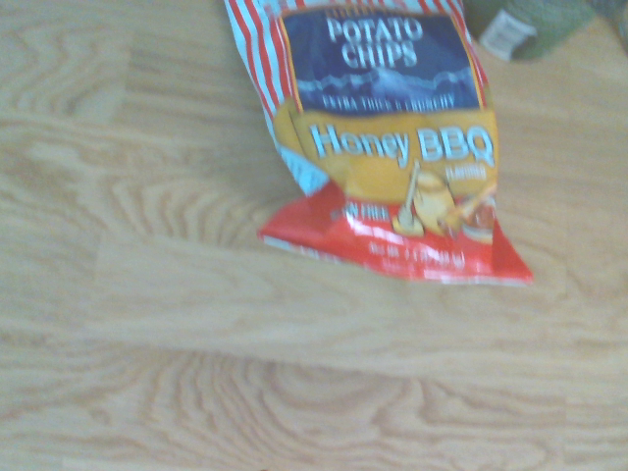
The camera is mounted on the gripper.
Prompt: Which of the spot at (368,225) and the spot at (562,39) is the camera farther from?
Response: The spot at (562,39).

Prompt: nearer the camera? the spot at (361,145) or the spot at (501,298)
Response: The spot at (361,145).

Prompt: Could you estimate how far the spot at (386,266) is from the camera? Give it in centimetres.
Response: 27.4 cm.

Prompt: How far is the spot at (159,176) from where the picture was taken? Give it in centimetres.
Response: 30.2 cm.

